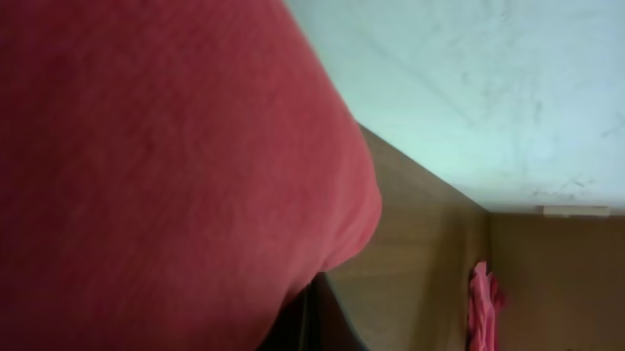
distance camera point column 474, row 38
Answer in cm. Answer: Roughly 17.8 cm.
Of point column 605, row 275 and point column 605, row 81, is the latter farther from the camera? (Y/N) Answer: N.
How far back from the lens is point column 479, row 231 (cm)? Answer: Roughly 86.2 cm.
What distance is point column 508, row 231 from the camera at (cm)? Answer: Roughly 98.8 cm.
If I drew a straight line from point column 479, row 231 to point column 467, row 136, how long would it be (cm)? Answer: Roughly 62.9 cm.
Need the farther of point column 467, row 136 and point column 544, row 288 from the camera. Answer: Point column 544, row 288.
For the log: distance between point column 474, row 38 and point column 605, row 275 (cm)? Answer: Roughly 98.2 cm.
